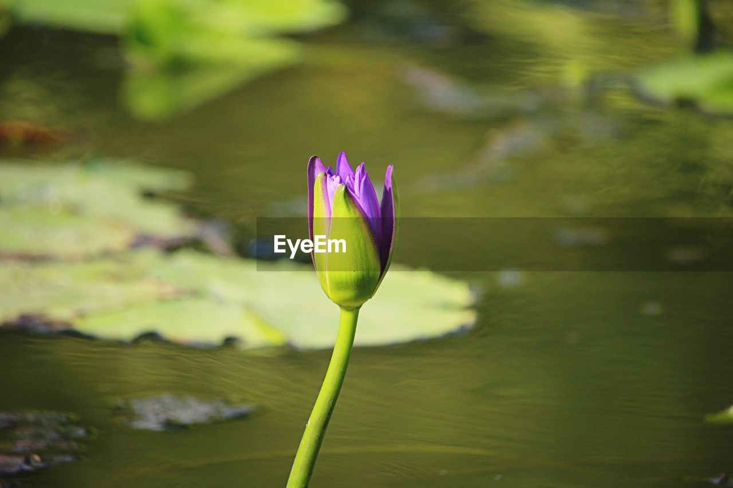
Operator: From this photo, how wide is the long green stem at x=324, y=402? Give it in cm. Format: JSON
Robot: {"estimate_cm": 0.9}
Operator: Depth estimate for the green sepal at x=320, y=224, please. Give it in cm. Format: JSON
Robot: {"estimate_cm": 68.7}
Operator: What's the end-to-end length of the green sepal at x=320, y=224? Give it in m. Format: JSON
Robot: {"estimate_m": 0.056}
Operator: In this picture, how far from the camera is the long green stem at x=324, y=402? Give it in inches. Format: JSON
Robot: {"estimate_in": 27.0}
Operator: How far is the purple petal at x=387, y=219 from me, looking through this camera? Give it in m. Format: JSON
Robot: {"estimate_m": 0.690}
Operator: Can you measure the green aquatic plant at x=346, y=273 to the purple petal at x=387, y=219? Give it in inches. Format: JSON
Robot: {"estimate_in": 1.3}
